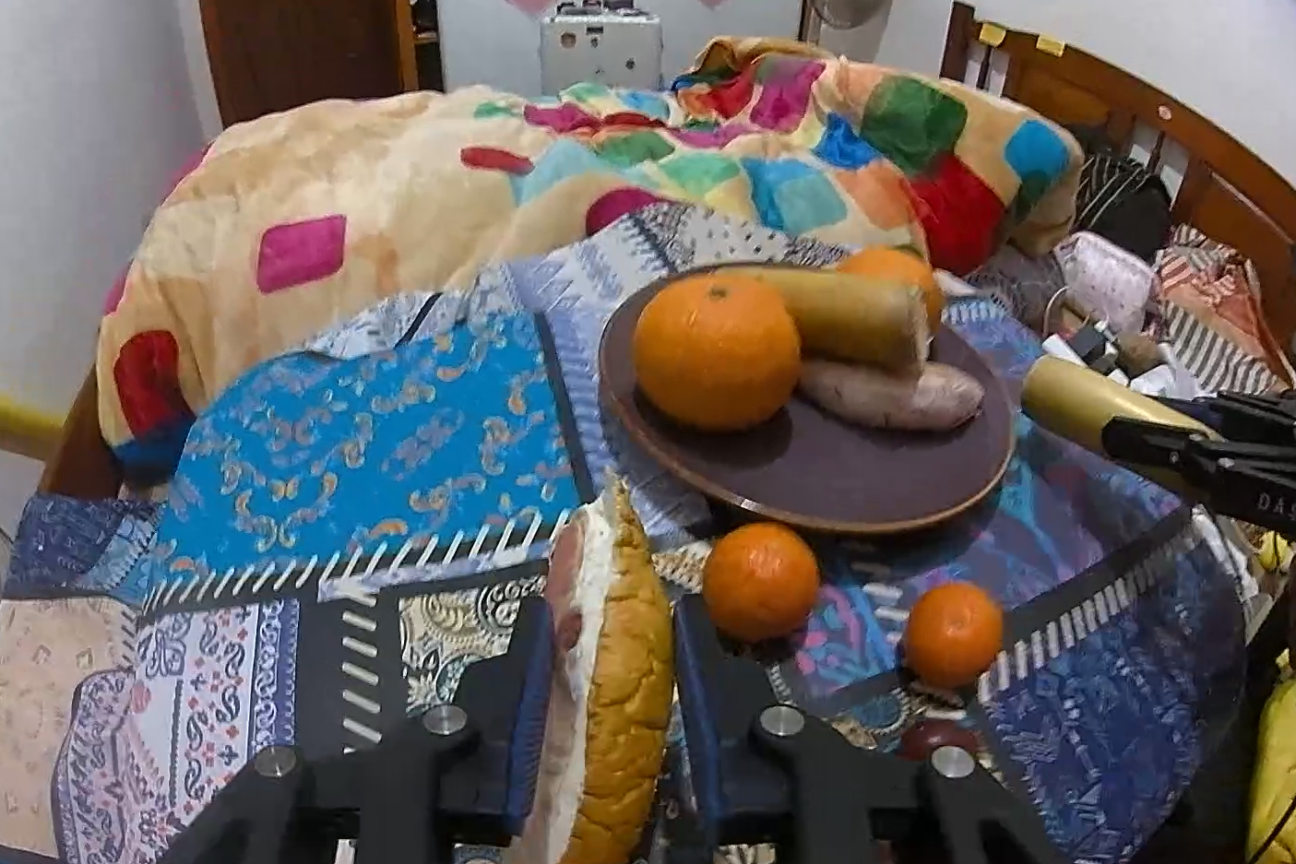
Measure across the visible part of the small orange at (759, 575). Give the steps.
Physical span: about 3.5 cm
Opposite edges: (749, 525), (772, 638)
Apparent span = sqrt((772 - 749)^2 + (638 - 525)^2) = 115 px
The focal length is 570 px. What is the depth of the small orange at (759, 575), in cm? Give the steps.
Distance = focal length * physical span / apparent span = 570 * 3.5 / 115 = 17.3 cm
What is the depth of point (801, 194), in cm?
54.4
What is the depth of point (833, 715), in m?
0.15
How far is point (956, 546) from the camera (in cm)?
19.4
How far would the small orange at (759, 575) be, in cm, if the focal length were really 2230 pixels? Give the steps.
Distance = focal length * physical span / apparent span = 2230 * 3.5 / 115 = 67.9 cm
